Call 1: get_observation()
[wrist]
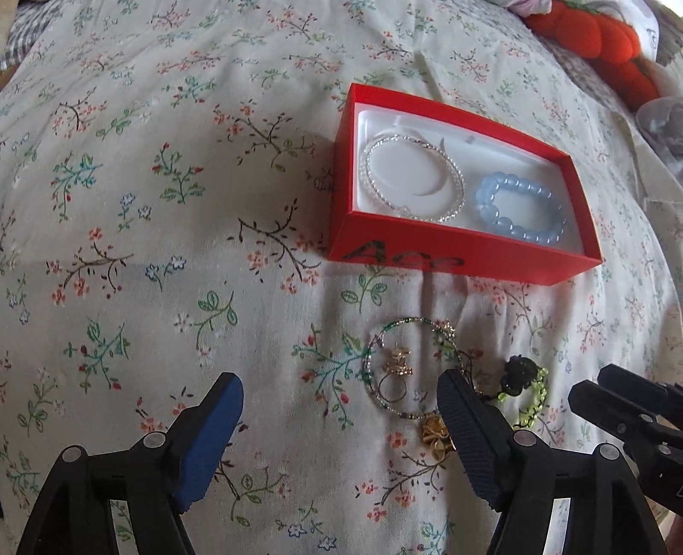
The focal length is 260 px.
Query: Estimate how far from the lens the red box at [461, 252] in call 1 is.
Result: From the look of it, the red box at [461, 252] in call 1 is 16.1 cm from the camera.
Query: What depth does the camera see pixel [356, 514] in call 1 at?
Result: Seen from the camera, pixel [356, 514] in call 1 lies at a depth of 13.5 cm.
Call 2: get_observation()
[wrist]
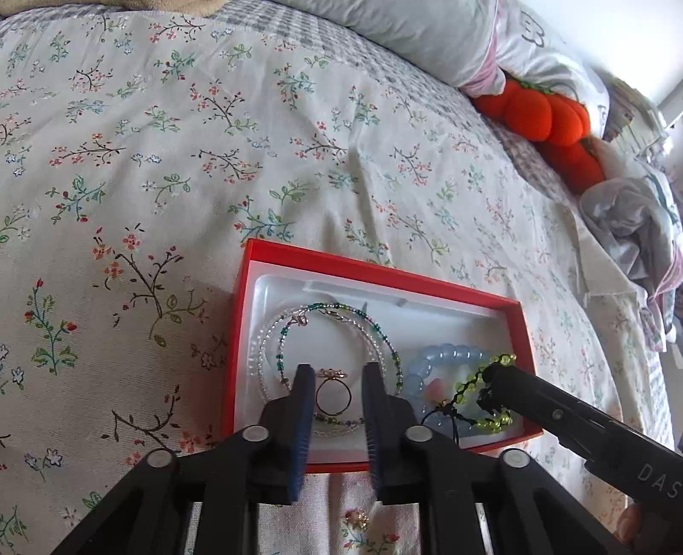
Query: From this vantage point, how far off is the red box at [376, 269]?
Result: Along the camera's viewing axis, the red box at [376, 269] is 15.1 cm out.
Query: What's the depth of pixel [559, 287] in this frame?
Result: The distance from the camera to pixel [559, 287] comes out to 38.9 cm.
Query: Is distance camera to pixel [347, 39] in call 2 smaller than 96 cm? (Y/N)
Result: Y
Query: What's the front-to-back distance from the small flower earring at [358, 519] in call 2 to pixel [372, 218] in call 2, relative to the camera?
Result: Seen from the camera, pixel [372, 218] in call 2 lies further off than the small flower earring at [358, 519] in call 2 by about 10.8 cm.
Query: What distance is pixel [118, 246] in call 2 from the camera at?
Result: From the look of it, pixel [118, 246] in call 2 is 14.5 cm from the camera.
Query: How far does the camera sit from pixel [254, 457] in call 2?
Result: Pixel [254, 457] in call 2 is at a depth of 6.9 cm.
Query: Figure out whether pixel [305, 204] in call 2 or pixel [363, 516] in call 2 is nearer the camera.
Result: Of pixel [305, 204] in call 2 and pixel [363, 516] in call 2, the one nearer the lens is pixel [363, 516] in call 2.
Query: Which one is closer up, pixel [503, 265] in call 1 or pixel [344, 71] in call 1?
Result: Between pixel [503, 265] in call 1 and pixel [344, 71] in call 1, the one that comes first in depth is pixel [503, 265] in call 1.
